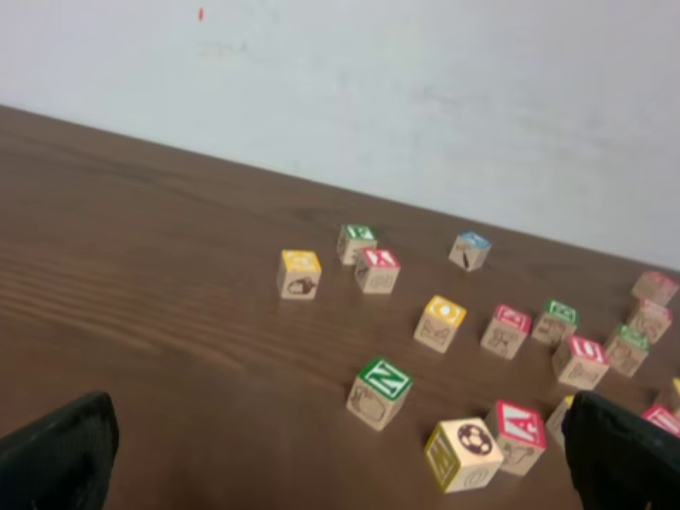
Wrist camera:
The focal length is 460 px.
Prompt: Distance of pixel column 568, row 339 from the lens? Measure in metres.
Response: Depth: 0.387 metres.

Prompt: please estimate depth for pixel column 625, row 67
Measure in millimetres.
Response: The depth is 533 millimetres.

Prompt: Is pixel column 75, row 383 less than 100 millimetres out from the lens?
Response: no

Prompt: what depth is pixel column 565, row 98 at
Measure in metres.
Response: Looks like 0.551 metres.

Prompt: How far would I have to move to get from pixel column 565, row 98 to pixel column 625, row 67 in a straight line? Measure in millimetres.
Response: Around 70 millimetres.

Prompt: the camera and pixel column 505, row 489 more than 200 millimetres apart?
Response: yes

